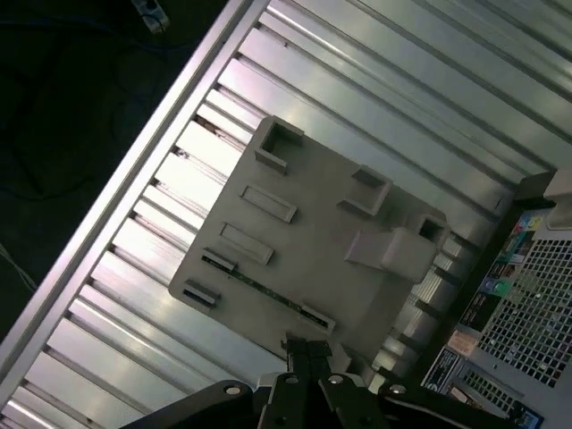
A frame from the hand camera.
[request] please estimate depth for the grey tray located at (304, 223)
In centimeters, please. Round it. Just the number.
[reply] 36
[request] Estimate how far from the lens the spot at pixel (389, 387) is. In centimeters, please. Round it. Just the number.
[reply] 11
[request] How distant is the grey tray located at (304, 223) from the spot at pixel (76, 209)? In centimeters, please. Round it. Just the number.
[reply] 106
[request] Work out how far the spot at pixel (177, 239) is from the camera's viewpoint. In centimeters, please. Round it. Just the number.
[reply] 36
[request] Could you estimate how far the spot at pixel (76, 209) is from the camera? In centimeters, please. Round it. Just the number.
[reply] 115
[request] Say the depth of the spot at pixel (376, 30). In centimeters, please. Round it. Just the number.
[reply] 38
